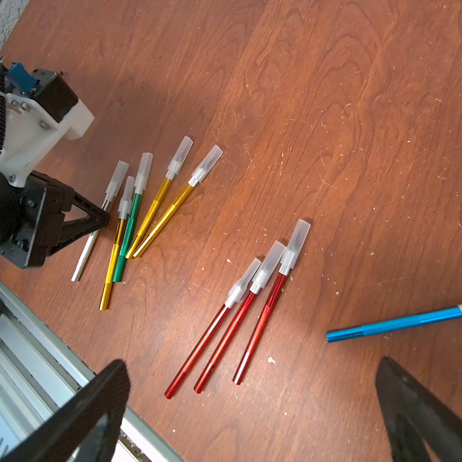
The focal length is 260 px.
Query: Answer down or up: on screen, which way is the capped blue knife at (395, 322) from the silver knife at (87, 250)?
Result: down
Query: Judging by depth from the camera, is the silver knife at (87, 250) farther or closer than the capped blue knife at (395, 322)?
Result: farther
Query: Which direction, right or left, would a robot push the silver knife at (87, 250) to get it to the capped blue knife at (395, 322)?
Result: right
